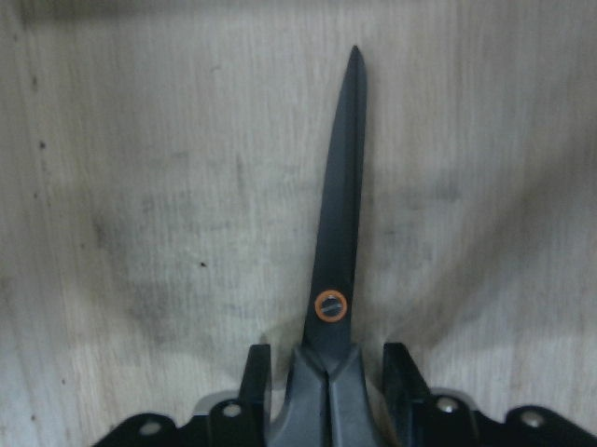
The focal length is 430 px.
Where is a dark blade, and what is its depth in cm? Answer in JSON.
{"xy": [328, 339], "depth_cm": 13.8}
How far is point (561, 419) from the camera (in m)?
0.096
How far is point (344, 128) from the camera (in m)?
0.132
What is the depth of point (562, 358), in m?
0.150
